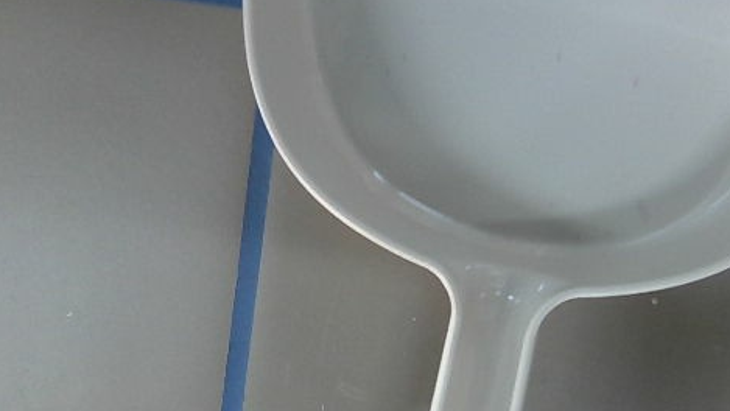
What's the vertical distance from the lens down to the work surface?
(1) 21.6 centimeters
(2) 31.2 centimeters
(2) 31.2 centimeters
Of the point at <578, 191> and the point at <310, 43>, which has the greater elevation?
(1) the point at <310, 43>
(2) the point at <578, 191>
(1) the point at <310, 43>
